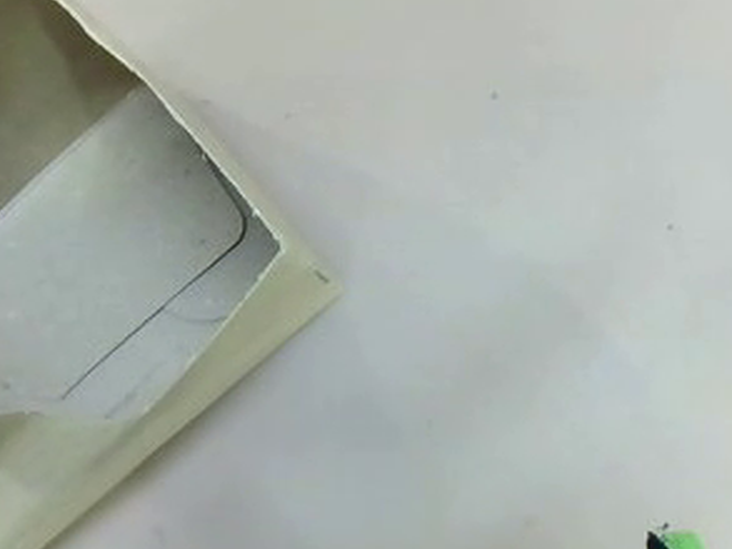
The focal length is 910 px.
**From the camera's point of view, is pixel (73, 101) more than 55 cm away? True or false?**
false

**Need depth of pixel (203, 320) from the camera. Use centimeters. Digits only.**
24.5

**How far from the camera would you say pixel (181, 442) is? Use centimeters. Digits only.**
24.2

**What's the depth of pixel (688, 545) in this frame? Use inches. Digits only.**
4.9

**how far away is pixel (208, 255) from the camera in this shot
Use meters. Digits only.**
0.248

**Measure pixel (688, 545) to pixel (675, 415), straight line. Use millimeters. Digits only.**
112

